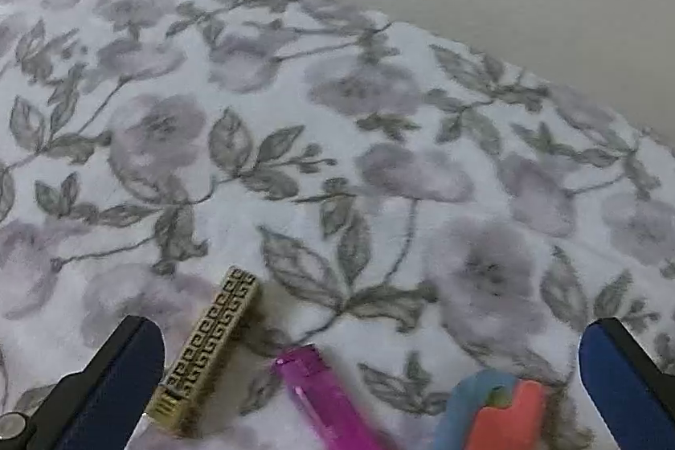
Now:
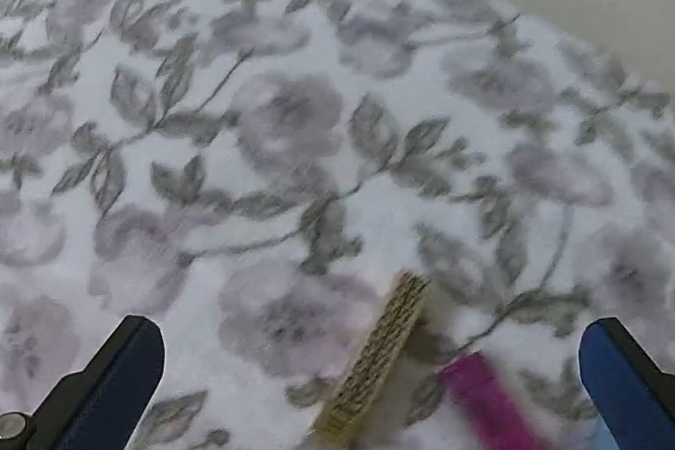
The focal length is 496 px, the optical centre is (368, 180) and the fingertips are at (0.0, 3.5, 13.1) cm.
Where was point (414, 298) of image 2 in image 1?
[239, 295]
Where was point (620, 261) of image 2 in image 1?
[475, 255]
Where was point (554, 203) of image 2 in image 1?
[401, 201]
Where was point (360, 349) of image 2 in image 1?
[189, 341]
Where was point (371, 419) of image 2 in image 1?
[207, 407]
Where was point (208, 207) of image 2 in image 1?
[79, 218]
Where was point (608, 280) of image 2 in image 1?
[460, 274]
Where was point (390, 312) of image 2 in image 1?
[215, 308]
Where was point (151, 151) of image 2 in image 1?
[37, 171]
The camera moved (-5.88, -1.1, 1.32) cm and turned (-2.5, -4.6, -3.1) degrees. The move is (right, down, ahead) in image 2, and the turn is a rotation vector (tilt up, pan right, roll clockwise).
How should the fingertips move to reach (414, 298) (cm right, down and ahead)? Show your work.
In image 1: (239, 295)
Lens distortion: small
Corrected for the turn = (239, 295) rotated by (2.5, 4.6, 3.1) degrees = (276, 265)
Shift in x = 276 - 414 = -138 px
Pixels from centre = 276 - 368 = -92 px
Depth = (focal length * move right - pixels from centre * move ahead) / shift = (496 * (-5.88) - (-92) * 1.32) / (-138) = (-2916.48 - (-121.44)) / (-138) = -2795.04 / (-138) = 20.3 cm
Right of the camera = (x - centre x) * depth / focal length = (414 - 368) * 20.3 / 496 = 1.9 cm
Down from the camera = (y - centre y) * depth / focal length = (298 - 180) * 20.3 / 496 = 4.8 cm
Offset = (right, down, depth) - fingertips = (1.9, 4.8, 20.3) - (0.0, 3.5, 13.1) = (1.9, 1.3, 7.2) cm
If I closed now, would that point be between the fingertips? no
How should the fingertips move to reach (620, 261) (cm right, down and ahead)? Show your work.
In image 1: (475, 255)
Lens distortion: too large to triangulate
Depth by eye: about 23.5 cm
Right of the camera: about 13.3 cm
Down from the camera: about 4.3 cm
Offset = (right, down, depth) - fingertips = (13.3, 4.3, 23.5) - (0.0, 3.5, 13.1) = (13.3, 0.8, 10.4) cm
If I closed now, would that point be between the fingertips? no
